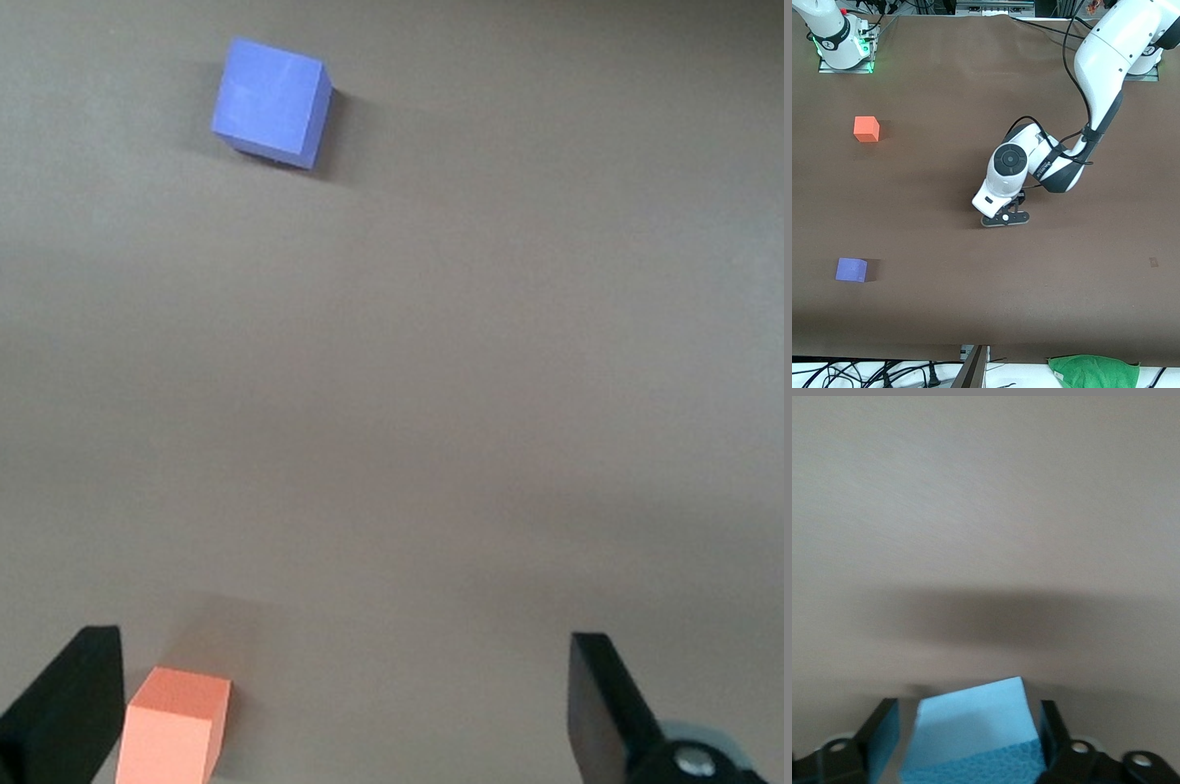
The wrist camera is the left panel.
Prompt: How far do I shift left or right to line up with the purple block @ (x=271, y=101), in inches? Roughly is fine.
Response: Left by 3 in.

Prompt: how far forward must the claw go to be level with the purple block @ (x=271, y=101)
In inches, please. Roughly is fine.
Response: 13 in.

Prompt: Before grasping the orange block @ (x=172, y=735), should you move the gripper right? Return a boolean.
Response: False

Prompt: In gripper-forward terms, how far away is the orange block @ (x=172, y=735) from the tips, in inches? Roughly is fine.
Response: 13 in.

